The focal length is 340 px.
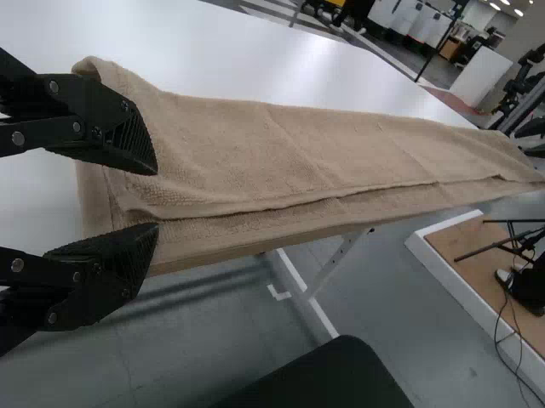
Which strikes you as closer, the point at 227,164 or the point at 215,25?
the point at 227,164

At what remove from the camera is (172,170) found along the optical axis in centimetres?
23.6

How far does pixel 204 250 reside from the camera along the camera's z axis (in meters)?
0.211

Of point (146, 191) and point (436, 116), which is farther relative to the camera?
point (436, 116)

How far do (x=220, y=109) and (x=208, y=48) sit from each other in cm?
21.4

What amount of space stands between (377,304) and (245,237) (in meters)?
1.309

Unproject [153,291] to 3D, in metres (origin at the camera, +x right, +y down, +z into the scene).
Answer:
(-0.373, 0.287, 1.054)

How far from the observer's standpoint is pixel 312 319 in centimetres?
119.3

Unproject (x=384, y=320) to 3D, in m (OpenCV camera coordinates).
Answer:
(0.451, 0.482, 1.333)

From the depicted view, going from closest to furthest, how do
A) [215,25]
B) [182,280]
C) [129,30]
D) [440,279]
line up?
[129,30] < [215,25] < [182,280] < [440,279]

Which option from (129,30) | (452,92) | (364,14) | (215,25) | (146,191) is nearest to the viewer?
(146,191)

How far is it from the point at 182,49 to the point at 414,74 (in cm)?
666.7

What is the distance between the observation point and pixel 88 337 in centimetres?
88.7

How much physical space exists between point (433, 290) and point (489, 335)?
294mm

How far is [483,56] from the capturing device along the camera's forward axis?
559.0 cm

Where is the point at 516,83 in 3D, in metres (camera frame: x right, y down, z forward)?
(2.049, -0.983, 2.773)

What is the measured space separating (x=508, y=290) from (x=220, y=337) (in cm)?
147.1

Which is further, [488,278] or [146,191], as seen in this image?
[488,278]

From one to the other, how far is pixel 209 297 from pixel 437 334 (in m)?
0.971

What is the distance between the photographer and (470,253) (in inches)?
66.41

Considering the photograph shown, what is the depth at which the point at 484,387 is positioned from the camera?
50.32 inches

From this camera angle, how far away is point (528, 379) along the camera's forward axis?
1397 millimetres

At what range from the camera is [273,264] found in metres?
1.316
